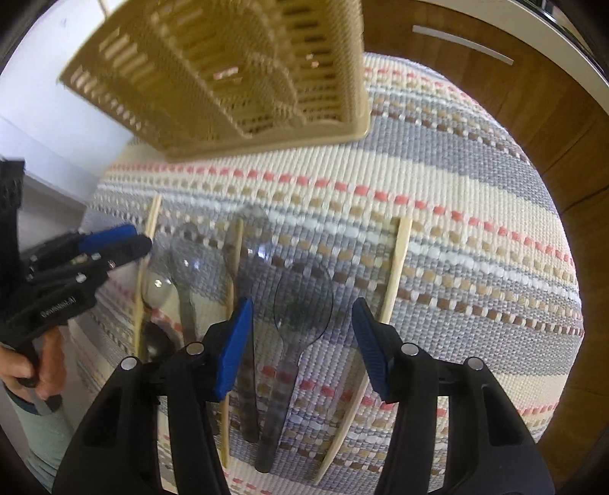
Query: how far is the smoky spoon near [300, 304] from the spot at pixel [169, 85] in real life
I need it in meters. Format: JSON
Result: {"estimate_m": 0.151}
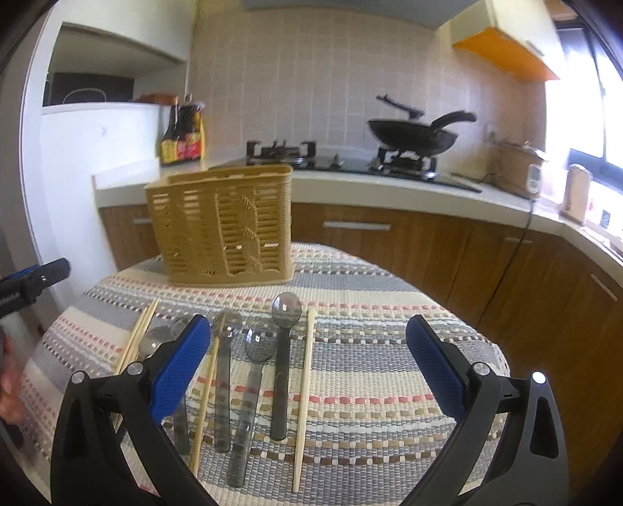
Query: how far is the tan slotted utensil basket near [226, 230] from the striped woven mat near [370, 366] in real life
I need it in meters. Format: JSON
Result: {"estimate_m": 0.216}
